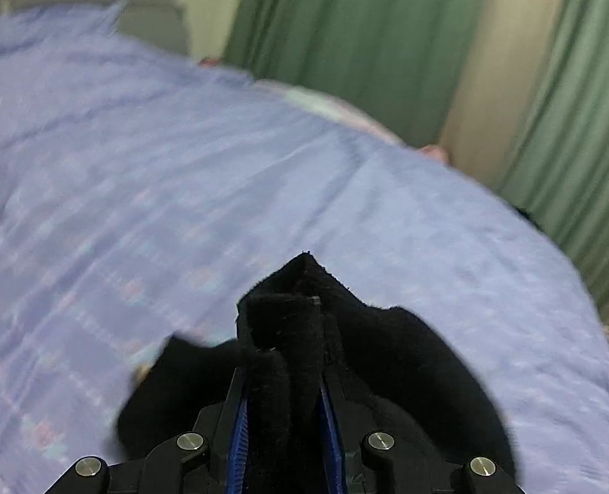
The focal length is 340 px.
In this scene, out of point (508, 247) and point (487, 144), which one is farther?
point (487, 144)

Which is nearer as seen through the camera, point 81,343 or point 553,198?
point 81,343

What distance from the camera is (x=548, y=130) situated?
1.425m

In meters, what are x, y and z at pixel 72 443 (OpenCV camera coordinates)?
(-0.153, 0.126, 0.160)

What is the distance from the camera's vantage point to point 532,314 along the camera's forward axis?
500 mm

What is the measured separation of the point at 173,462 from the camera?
0.062 metres

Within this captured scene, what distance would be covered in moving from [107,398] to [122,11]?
4.285 feet

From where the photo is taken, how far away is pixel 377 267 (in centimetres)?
41.7

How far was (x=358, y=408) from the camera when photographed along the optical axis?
86 millimetres

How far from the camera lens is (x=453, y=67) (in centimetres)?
152.6

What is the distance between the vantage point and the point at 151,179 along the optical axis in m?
0.421

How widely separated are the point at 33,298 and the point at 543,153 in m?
2.073

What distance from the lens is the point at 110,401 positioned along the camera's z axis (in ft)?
0.637

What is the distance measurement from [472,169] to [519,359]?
158.3cm

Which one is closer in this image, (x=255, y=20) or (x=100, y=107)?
(x=100, y=107)

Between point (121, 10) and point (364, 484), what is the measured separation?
1378 millimetres

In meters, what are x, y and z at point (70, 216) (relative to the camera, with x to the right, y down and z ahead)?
(-0.259, -0.042, 0.319)

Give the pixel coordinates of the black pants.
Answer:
(295, 348)
